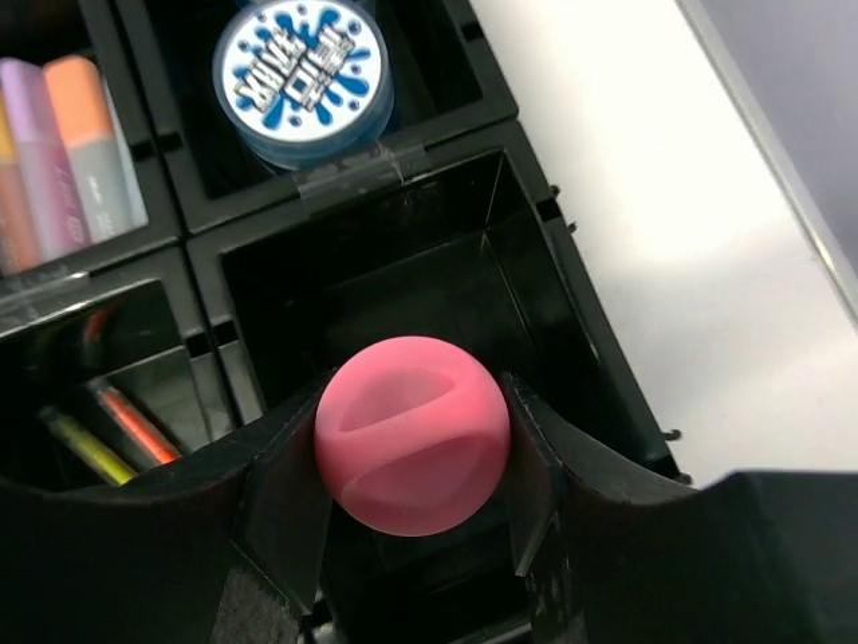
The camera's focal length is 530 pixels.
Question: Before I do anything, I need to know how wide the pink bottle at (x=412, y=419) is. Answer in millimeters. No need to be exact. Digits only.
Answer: 40

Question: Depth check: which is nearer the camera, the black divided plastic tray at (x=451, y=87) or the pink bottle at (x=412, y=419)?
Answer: pink bottle

